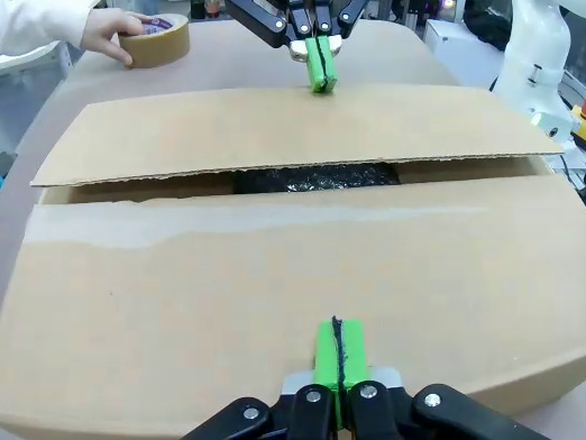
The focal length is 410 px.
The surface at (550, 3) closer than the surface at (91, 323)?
No.
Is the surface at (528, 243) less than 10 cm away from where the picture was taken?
No.
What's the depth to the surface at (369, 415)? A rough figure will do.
9 cm.
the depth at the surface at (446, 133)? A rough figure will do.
24 cm.
